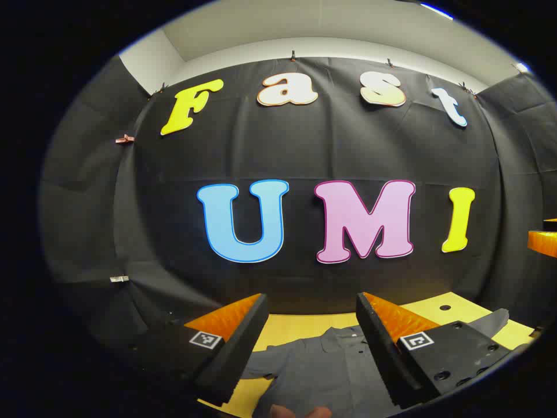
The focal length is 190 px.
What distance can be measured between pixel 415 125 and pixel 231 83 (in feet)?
2.645

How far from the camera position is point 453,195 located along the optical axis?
0.474m

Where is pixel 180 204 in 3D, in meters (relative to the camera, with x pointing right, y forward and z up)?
(-0.386, 0.656, 0.023)

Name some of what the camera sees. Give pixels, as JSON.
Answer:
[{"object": "grey shirt", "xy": [319, 366]}]

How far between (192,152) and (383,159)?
2.337 ft

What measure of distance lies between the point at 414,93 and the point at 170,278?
1.446 m

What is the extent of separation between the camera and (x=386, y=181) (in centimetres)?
54.1

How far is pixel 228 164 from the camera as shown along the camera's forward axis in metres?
0.628

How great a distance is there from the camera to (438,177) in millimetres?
484

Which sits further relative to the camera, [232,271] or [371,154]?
[232,271]

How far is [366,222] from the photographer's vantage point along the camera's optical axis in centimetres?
55.6

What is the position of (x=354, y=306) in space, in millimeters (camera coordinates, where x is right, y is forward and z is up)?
(297, 629, -465)

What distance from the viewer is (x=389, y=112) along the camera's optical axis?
1.739 ft

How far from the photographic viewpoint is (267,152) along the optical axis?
0.611m

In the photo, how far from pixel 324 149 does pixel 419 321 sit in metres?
0.606

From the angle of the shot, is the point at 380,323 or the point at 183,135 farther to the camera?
the point at 183,135

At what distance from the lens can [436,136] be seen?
47.4cm
